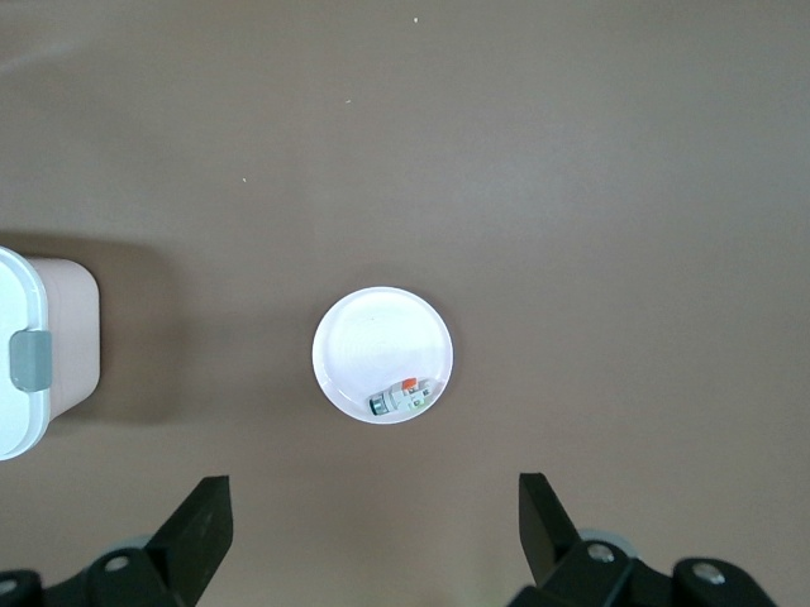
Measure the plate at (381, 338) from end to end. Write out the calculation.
Actual size: about 18.4 cm
Edges: (313, 355), (452, 355)
Size in the image = 452 - 313 = 139 px
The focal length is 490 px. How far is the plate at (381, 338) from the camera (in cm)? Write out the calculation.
Distance = focal length * actual size / size in the image = 490 * 18.4 / 139 = 64.9 cm
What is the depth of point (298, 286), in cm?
65.1
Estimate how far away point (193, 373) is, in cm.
67.0
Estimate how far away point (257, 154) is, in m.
0.630
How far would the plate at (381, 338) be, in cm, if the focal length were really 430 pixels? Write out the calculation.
Distance = focal length * actual size / size in the image = 430 * 18.4 / 139 = 56.9 cm
